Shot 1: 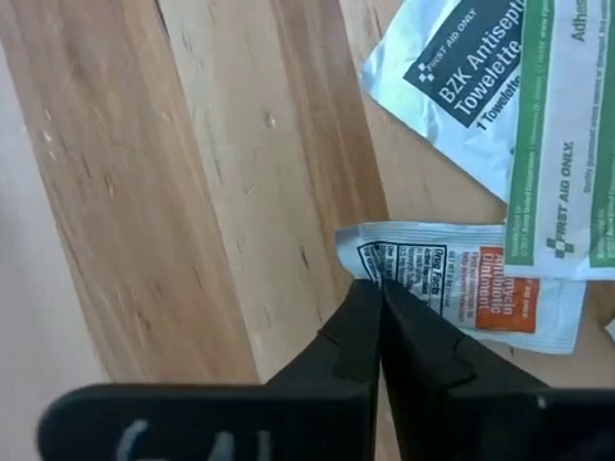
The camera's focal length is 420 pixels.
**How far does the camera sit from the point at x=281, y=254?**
10.9 centimeters

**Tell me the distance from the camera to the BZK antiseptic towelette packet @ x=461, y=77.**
9.1 centimeters

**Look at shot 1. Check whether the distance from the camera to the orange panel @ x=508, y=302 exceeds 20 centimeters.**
no

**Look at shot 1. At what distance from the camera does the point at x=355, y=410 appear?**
3.4 centimeters

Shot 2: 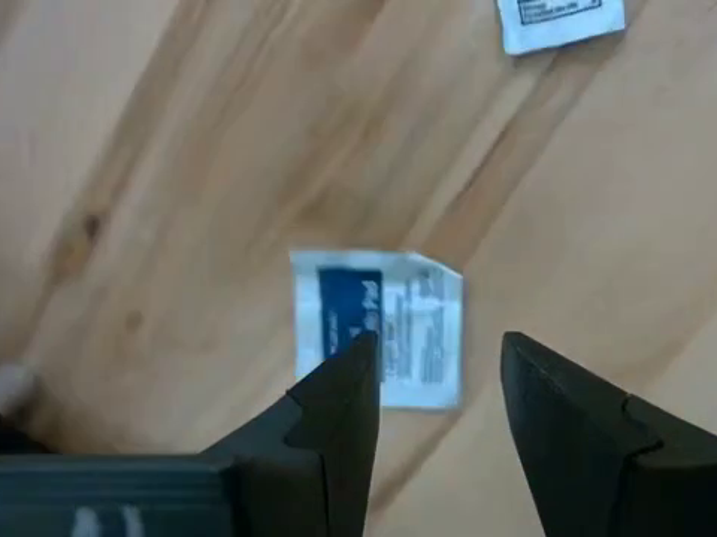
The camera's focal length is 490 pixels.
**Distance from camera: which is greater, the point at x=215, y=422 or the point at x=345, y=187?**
the point at x=215, y=422

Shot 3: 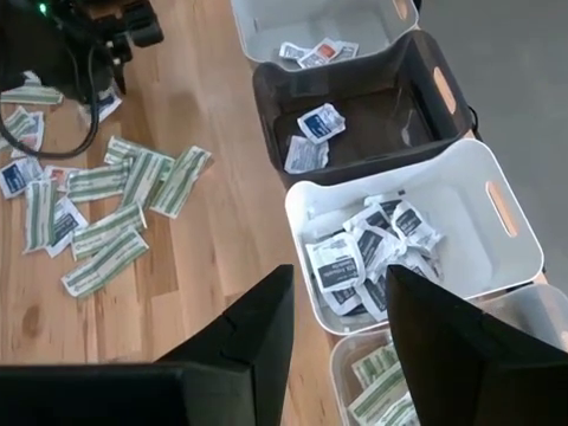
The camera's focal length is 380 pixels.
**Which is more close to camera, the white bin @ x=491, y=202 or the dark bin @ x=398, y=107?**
the white bin

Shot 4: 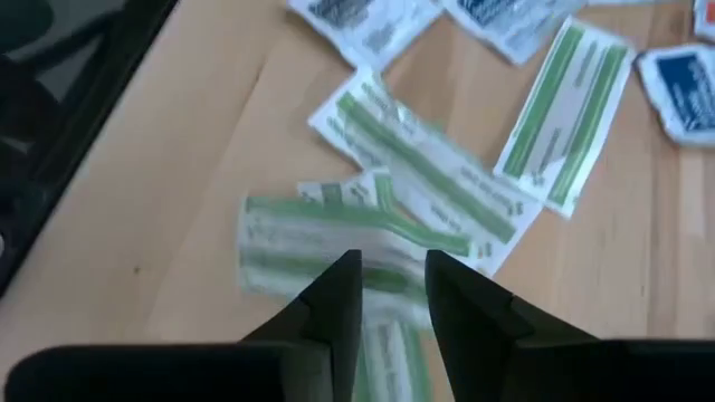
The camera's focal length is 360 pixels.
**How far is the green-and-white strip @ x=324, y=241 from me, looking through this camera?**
12.8 centimeters

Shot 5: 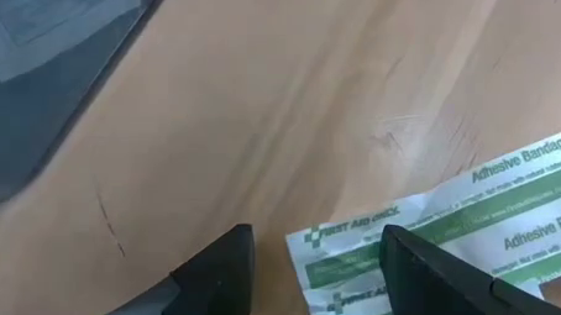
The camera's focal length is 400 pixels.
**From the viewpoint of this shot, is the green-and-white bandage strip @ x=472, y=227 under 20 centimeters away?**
yes

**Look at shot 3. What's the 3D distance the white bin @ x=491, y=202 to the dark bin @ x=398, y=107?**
16.8 centimeters

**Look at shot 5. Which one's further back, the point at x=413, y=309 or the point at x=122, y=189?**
the point at x=122, y=189

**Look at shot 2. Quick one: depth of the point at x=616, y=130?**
13.6 centimeters

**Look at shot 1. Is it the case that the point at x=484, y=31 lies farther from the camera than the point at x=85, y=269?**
no

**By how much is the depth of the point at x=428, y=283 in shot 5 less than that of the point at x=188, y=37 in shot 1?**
2.6 centimeters

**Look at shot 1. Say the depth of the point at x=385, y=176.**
10.1 centimeters

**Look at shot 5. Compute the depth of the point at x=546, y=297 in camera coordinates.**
9.8 centimeters

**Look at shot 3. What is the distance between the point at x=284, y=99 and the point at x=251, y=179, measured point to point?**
10.2 centimeters

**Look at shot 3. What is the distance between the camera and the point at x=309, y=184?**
34.6 centimeters

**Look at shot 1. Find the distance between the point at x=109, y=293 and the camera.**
12.0 centimeters

